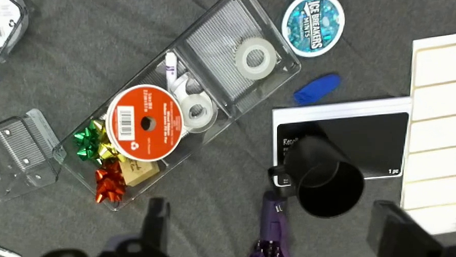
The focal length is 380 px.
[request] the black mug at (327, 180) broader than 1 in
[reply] yes
